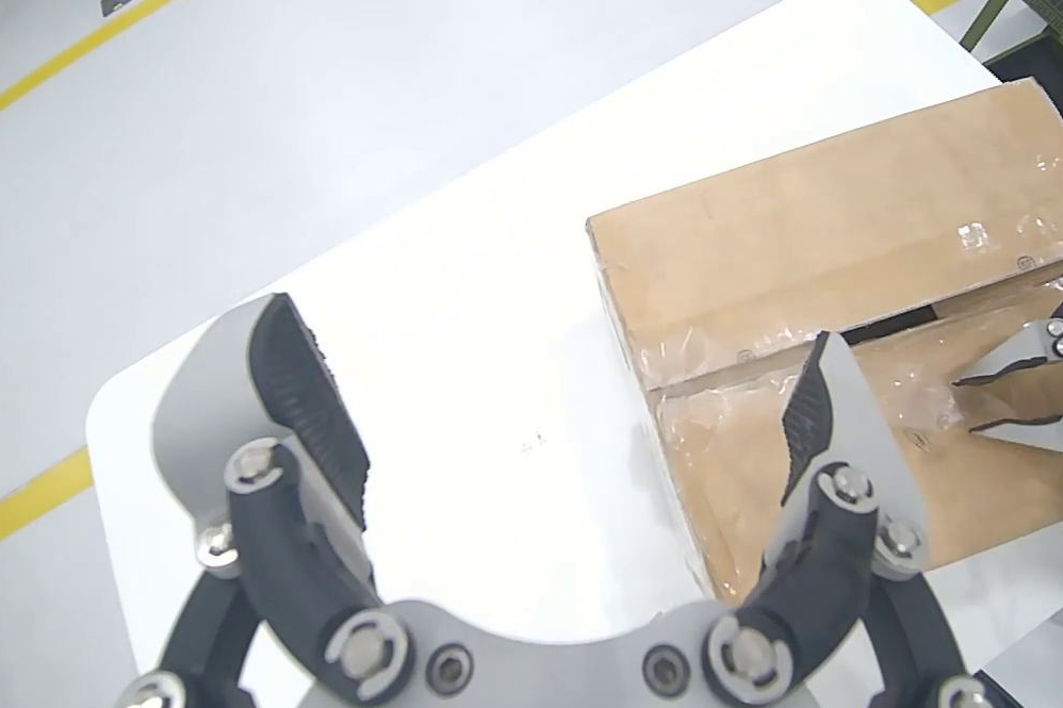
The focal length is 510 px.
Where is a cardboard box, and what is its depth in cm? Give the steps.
Location: (952, 223)
Opposite edges: (832, 138), (967, 553)
Apparent size = √((967 − 832)² + (553 − 138)²) = 436 px
Actual size ≈ 23.9 cm
Depth = focal length × actual size ÷ apparent size = 510 × 23.9 ÷ 436 = 28.0 cm
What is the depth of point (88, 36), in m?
1.613
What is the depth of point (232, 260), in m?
1.248
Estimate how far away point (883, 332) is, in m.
0.276
